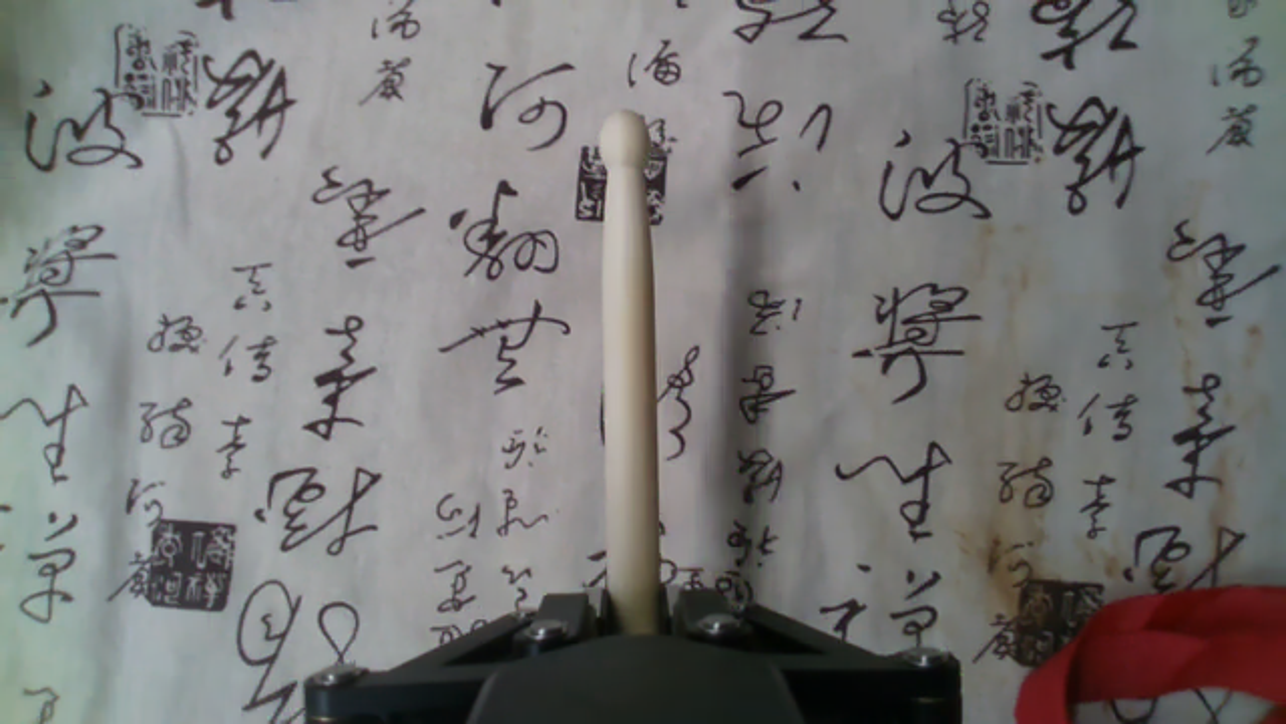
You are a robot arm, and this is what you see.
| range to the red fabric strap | 30.3 cm |
